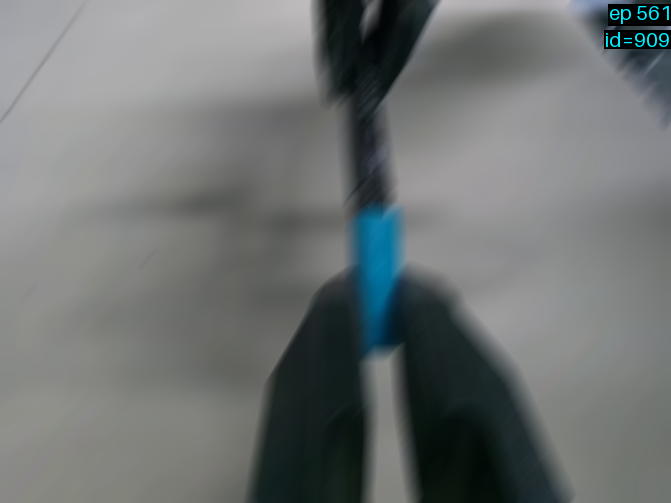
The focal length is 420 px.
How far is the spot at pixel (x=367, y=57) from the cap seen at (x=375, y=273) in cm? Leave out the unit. 7.4
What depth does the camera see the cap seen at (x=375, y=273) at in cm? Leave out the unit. 9.6
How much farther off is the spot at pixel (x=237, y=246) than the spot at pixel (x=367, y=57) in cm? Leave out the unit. 6.3
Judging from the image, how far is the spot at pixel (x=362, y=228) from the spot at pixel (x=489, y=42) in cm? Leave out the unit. 26.3
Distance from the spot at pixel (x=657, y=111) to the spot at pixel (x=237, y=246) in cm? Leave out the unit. 26.6
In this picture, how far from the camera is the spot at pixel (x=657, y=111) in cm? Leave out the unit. 25.2
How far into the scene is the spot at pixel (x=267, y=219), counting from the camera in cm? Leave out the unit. 20.0
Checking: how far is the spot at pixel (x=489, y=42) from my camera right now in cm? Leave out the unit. 29.3
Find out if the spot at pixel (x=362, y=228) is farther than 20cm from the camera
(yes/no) no
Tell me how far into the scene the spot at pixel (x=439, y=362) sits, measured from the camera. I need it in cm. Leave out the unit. 6.6
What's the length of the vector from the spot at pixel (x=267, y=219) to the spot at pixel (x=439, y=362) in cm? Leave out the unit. 14.7
